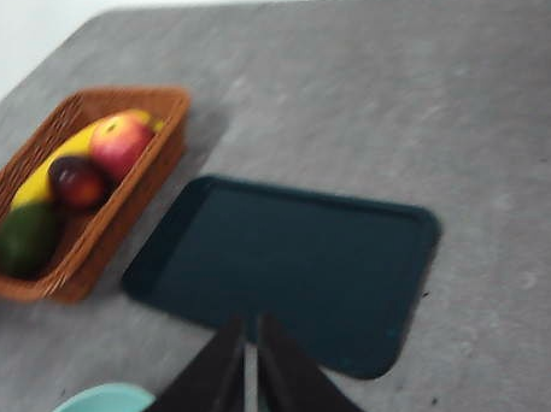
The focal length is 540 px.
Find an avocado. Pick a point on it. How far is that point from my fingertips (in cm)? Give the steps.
Where the fingertips would meet: pixel (252, 332), depth ≈ 12.3 cm
Avocado: pixel (28, 233), depth ≈ 53.4 cm
Ahead = object depth - fingertip depth = 53.4 - 12.3 = 41.1 cm
Right of the fingertips ≈ -21.7 cm
Down from the fingertips ≈ 0.1 cm
Total distance = √(ahead² + right² + down²) = √(41.1² + (-21.7)² + 0.1²) = 46.5 cm
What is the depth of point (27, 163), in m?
0.636
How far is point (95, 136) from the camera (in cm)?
58.3
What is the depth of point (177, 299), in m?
0.487
